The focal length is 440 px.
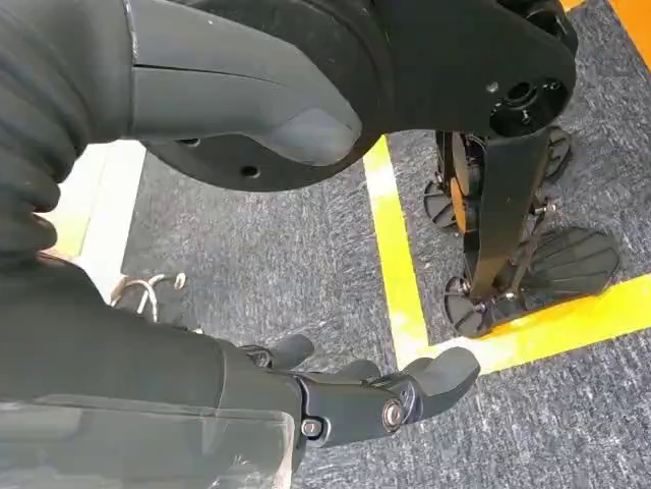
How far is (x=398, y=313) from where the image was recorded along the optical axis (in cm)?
77.4

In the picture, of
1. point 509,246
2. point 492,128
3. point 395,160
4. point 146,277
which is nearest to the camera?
point 492,128

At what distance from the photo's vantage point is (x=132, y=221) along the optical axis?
1630 mm

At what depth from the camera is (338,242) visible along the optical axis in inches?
36.75

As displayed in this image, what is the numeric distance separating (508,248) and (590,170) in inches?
11.18

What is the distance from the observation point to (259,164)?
0.22 metres

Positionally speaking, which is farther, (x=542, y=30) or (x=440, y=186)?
(x=440, y=186)

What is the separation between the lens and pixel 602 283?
22.11 inches

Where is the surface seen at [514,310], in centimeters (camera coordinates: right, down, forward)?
(27.5, 9.6, 62.0)

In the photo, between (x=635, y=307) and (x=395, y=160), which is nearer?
(x=635, y=307)

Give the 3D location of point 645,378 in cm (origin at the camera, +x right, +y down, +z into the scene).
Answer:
(38.9, 16.3, 50.2)

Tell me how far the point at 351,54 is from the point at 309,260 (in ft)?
2.62

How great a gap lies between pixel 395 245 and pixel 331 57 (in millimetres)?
675

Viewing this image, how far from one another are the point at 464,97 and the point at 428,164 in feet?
1.99

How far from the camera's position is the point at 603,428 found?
512 millimetres

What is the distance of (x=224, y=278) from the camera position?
1148mm

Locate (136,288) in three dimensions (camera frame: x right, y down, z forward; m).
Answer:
(-0.578, 0.137, 1.398)

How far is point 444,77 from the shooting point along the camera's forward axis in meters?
0.25

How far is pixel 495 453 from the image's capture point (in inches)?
23.01

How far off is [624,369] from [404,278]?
14.55 inches

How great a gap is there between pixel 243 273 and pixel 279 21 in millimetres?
969

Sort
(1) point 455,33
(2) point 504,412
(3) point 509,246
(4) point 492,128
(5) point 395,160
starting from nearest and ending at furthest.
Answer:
1. (1) point 455,33
2. (4) point 492,128
3. (3) point 509,246
4. (2) point 504,412
5. (5) point 395,160

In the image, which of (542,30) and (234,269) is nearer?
(542,30)
